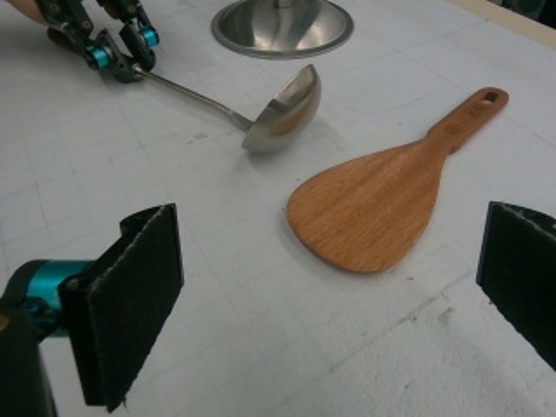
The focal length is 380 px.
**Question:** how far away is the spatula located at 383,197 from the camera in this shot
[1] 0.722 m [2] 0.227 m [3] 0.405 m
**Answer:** [2]

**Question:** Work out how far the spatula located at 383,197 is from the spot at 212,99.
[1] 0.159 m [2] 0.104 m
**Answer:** [1]

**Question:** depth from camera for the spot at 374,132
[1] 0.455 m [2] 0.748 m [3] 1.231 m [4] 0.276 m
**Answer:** [4]

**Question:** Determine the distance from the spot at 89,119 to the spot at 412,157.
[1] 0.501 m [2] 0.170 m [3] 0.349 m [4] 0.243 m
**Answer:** [4]

